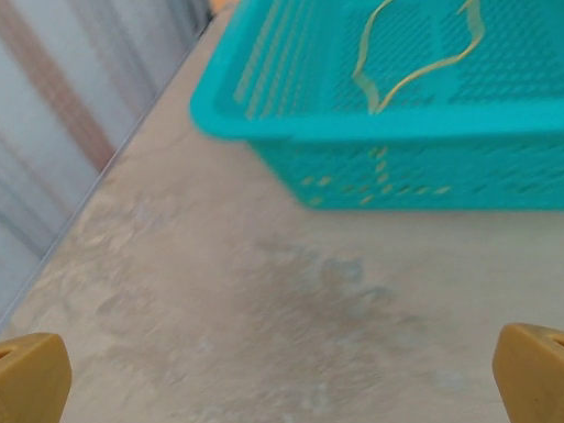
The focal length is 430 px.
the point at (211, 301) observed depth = 26.6 cm
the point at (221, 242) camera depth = 29.2 cm
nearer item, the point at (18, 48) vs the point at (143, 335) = the point at (143, 335)
